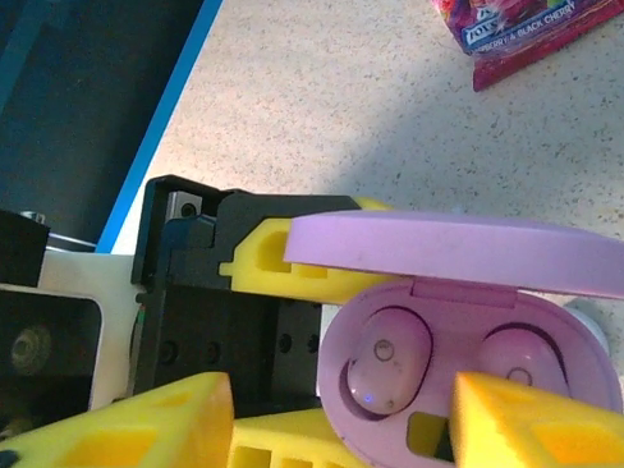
How much left-right adjustment before the fingers are lined up with the lilac earbud at x=388, y=366? [inches] Right: 0.4 inches
How should I move, left or right, to get my gripper in line with the lilac charging case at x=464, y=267? Right
Seen from my wrist camera, is the lilac charging case above or below my line, and how far? [inches] Up: 1.4 inches
